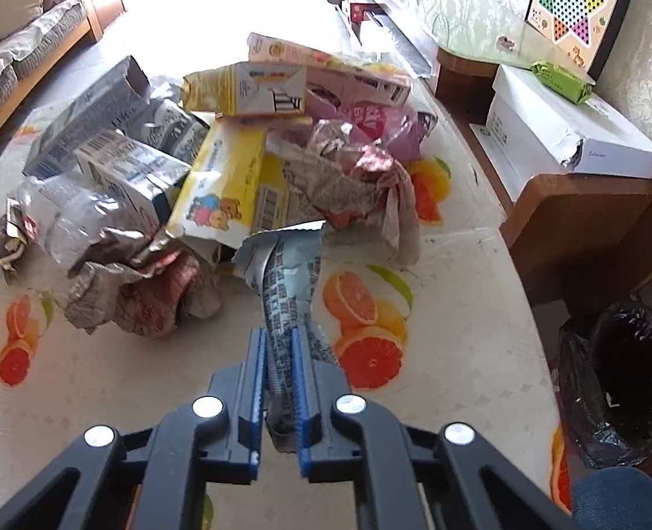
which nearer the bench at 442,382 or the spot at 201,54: the bench at 442,382
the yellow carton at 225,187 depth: 7.5 inches
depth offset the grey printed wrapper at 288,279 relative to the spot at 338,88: -6.2 inches
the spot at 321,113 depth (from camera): 10.2 inches
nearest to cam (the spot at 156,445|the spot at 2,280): the spot at 156,445
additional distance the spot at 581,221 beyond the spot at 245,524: 11.4 inches
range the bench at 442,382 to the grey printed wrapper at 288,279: 4.5 inches
